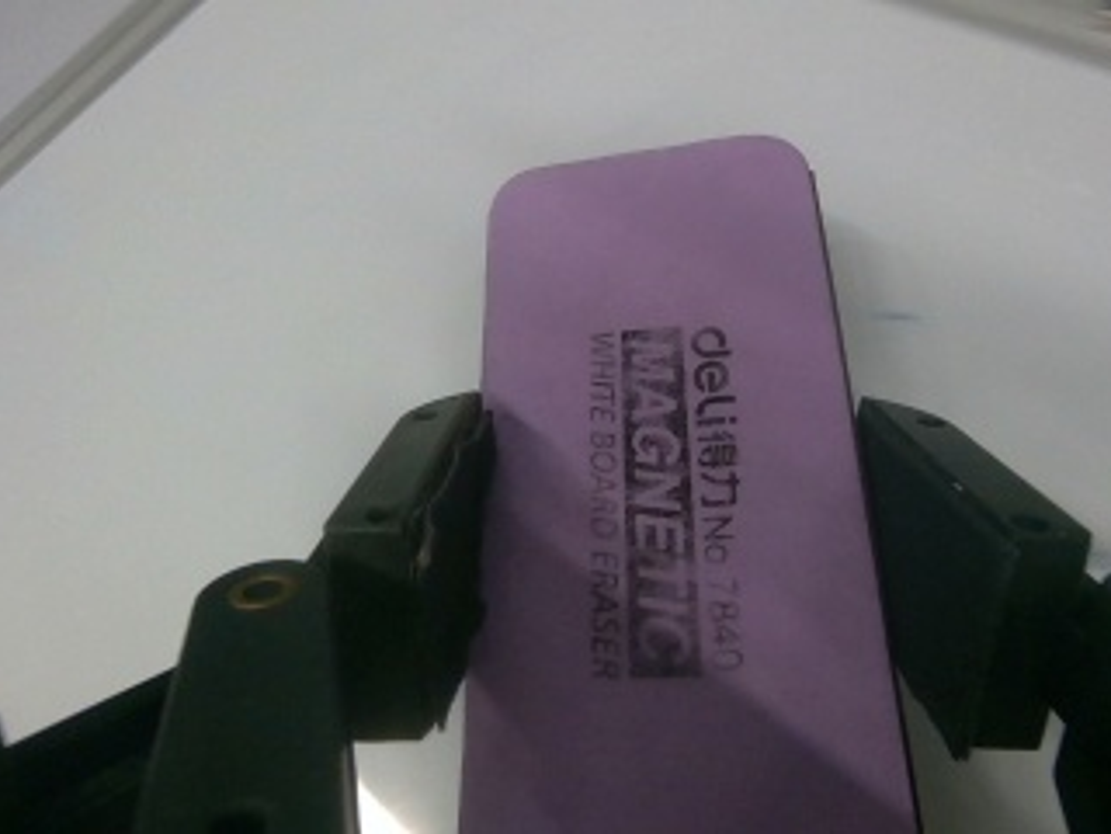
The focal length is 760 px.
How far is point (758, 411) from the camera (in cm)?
8.6
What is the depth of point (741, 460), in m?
0.085
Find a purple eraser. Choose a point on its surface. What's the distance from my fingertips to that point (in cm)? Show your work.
Where the fingertips would meet: pixel (652, 460), depth ≈ 11.2 cm
Purple eraser: pixel (682, 707), depth ≈ 7.7 cm
Ahead = object depth - fingertip depth = 7.7 - 11.2 = -3.5 cm
Right of the fingertips ≈ 0.0 cm
Down from the fingertips ≈ 2.3 cm
Total distance = sqrt(ahead^2 + right^2 + down^2) = sqrt((-3.5)^2 + 0.0^2 + 2.3^2) = 4.2 cm
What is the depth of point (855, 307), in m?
0.134
